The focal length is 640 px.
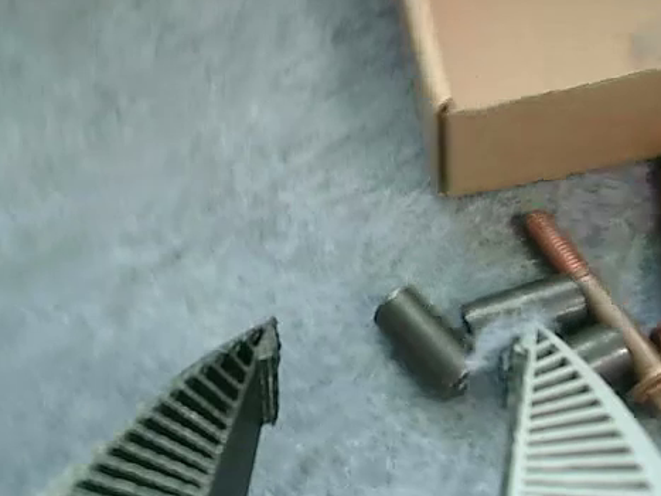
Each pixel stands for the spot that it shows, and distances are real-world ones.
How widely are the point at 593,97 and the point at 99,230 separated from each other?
0.187m

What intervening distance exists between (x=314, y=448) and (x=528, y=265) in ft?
0.296

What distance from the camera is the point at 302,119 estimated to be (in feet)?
0.849

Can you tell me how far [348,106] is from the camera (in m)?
0.256

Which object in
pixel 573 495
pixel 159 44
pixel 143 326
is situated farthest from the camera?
pixel 159 44

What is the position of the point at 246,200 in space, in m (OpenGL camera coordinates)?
(-0.032, 0.018, -0.247)

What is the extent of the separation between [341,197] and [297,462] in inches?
3.72

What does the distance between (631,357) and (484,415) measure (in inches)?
1.75

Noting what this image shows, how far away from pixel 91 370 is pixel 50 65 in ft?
0.525

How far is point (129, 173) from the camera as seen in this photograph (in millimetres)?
266

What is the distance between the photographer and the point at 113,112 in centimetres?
28.4

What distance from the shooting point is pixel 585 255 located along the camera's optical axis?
208 millimetres

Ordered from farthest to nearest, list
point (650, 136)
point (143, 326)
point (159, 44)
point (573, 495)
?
1. point (159, 44)
2. point (143, 326)
3. point (650, 136)
4. point (573, 495)

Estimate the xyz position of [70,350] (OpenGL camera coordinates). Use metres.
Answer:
(-0.096, -0.038, -0.235)

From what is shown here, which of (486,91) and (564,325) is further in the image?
(486,91)

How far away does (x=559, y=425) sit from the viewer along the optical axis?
0.094 meters

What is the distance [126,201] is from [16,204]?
0.174 feet

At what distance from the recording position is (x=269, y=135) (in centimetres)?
25.9

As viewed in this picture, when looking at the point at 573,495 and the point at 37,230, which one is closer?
the point at 573,495

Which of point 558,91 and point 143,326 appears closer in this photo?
point 558,91

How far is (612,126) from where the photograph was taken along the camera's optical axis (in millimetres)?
200

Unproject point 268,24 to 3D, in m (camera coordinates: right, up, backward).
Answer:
(-0.028, 0.100, -0.286)

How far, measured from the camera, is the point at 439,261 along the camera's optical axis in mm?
219
